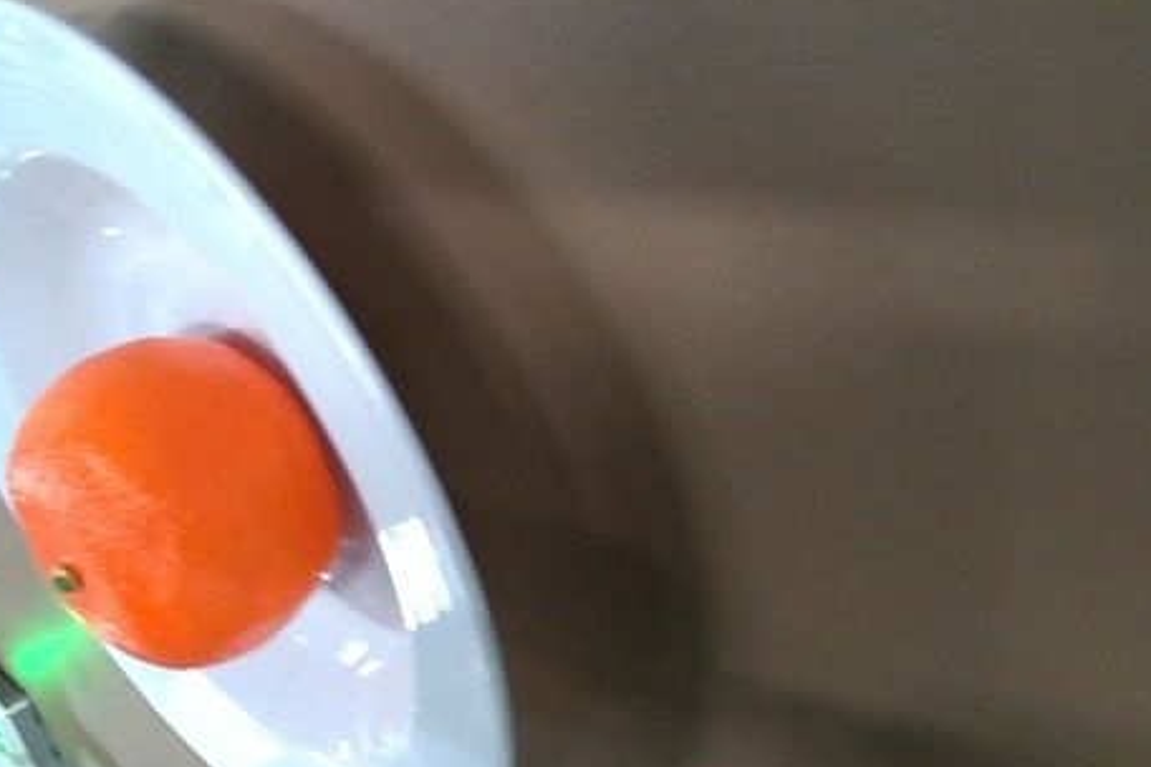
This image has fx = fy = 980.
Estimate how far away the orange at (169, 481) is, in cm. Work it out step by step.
Real span: about 7.1 cm
Endpoints: (93, 357), (268, 640)
Span in pixels = sqrt((268 - 93)^2 + (640 - 357)^2) = 333 px
Depth = focal length * real span / span in pixels = 980 * 7.1 / 333 = 20.9 cm
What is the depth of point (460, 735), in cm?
20.1
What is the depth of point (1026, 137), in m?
0.104
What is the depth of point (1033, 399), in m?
0.117
